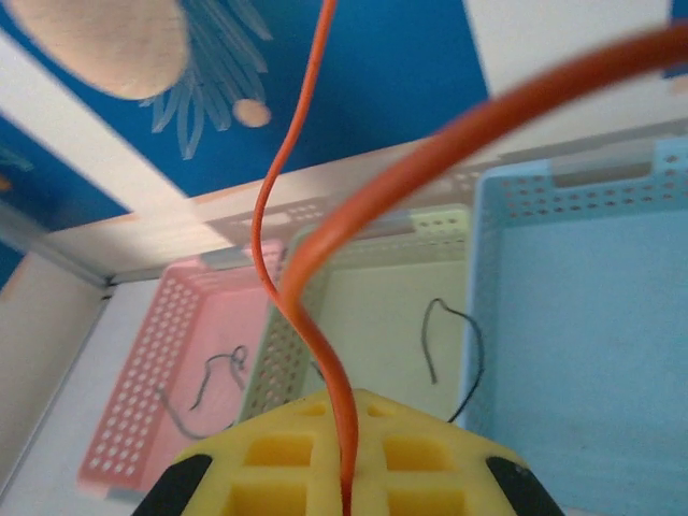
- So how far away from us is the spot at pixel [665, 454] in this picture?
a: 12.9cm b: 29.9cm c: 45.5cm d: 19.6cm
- b
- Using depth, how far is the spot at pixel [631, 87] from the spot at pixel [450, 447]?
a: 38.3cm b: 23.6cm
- a
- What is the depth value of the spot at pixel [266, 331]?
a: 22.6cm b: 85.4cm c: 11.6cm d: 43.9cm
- d
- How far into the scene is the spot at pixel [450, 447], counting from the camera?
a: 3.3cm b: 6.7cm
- b
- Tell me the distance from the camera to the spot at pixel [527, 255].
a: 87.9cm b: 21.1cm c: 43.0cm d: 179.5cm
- c
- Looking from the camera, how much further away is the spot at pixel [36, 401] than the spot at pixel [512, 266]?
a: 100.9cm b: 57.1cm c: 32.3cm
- c
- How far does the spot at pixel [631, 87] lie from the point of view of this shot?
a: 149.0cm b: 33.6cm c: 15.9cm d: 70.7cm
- b
